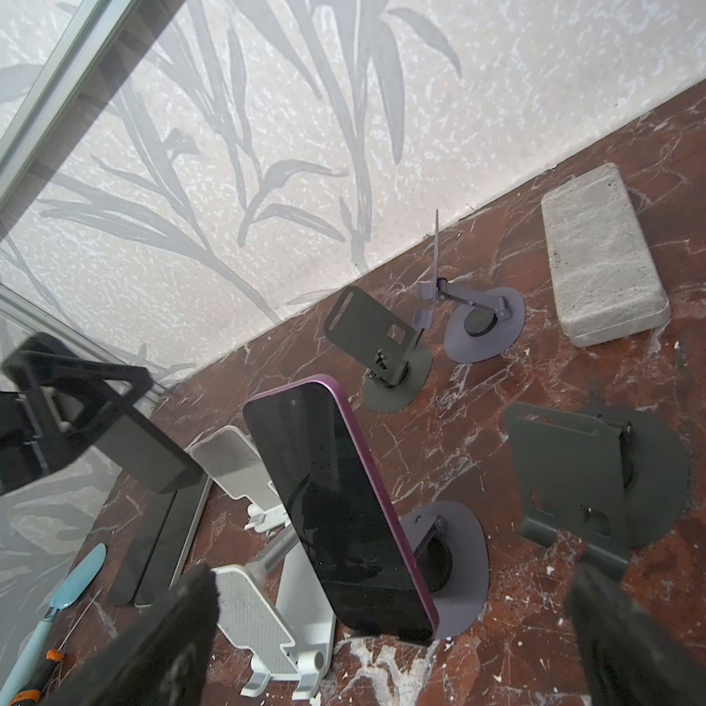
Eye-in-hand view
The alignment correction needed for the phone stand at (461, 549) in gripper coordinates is 48 mm right and 143 mm down.
